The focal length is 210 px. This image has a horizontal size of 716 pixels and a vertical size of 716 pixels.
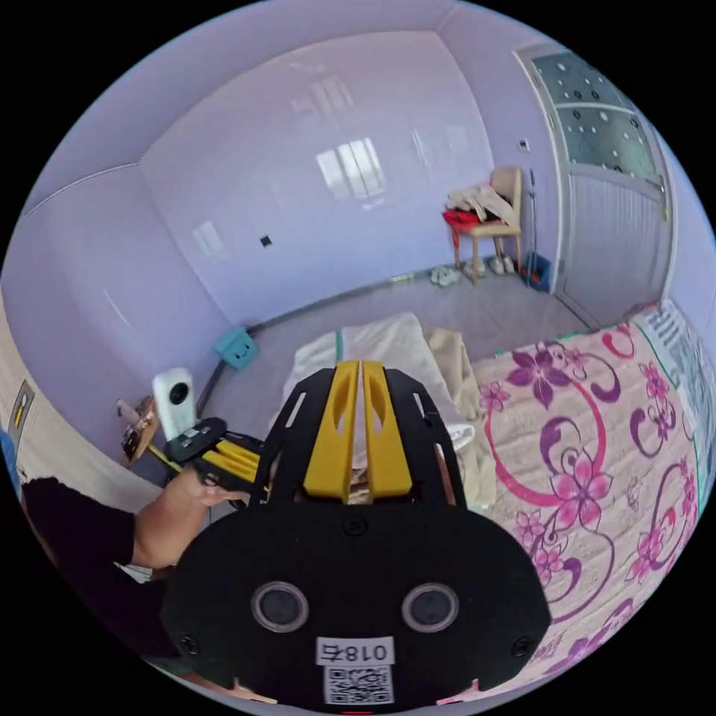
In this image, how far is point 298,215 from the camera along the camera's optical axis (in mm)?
1456

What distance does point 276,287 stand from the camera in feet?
6.098

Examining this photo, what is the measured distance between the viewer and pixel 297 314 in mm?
2017

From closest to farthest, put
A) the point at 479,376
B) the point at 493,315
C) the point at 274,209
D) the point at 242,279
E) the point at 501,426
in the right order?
the point at 501,426, the point at 479,376, the point at 493,315, the point at 274,209, the point at 242,279

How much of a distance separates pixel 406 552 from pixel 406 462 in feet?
0.104

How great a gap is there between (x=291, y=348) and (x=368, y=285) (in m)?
0.900

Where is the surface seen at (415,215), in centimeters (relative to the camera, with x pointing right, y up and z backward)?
(46.2, 123.3, -144.8)

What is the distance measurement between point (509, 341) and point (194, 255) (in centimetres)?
273.5

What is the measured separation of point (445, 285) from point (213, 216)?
7.030 ft

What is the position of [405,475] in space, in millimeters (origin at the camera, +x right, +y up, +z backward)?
(15, -36, -63)

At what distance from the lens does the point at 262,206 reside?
1.372 metres

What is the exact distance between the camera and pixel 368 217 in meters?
1.476

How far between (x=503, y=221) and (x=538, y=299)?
63.8 cm

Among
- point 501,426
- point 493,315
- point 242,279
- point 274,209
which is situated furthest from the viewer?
point 242,279

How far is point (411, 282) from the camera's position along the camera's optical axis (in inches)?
67.59

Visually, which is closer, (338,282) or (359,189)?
(359,189)

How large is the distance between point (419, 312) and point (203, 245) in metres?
2.082

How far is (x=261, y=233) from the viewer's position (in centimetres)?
152.4

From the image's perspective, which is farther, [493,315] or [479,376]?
[493,315]

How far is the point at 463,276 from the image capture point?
1553 mm

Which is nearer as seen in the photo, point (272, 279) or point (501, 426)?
point (501, 426)

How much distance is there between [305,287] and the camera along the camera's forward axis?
1.869 metres

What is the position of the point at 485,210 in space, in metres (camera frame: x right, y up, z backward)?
(0.939, 1.144, -1.146)
